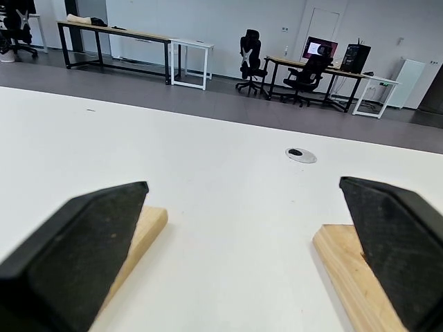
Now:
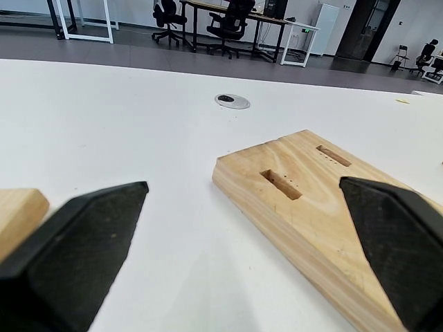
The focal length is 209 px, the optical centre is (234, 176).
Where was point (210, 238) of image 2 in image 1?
[271, 274]
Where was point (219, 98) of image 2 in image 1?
[289, 151]
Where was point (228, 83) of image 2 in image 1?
[300, 138]
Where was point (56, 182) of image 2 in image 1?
[169, 204]
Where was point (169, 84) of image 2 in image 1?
[249, 136]
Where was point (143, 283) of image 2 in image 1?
[220, 294]
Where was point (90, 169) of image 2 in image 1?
[190, 199]
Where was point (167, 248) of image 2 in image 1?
[237, 272]
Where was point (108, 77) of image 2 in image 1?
[205, 128]
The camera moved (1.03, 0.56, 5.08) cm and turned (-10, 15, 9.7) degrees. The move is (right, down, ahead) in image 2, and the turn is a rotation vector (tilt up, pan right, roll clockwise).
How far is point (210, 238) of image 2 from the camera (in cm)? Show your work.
In image 1: (271, 274)
Lens distortion: small
Corrected for the turn = (271, 274) rotated by (10, -15, -9.7) degrees = (227, 229)
Parallax in x = 227 - 210 = 17 px
Pixels from centre = 227 - 234 = -7 px
Depth = (focal length × move right - pixels from centre × move ahead) / parallax = (209 × 1.03 - (-7) × 5.08) / 17 = (215.27 - (-35.56)) / 17 = 250.83 / 17 = 14.8 cm
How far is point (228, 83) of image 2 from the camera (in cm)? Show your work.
In image 1: (300, 138)
Lens distortion: small
Corrected for the turn = (300, 138) rotated by (10, -15, -9.7) degrees = (235, 95)
Parallax in y = 95 - 83 = 12 px
Pixels from centre = 95 - 176 = -81 px
Depth = (focal length × move down - pixels from centre × move ahead) / parallax = (209 × 0.56 - (-81) × 5.08) / 12 = (117.04 - (-411.48)) / 12 = 528.52 / 12 = 44.0 cm
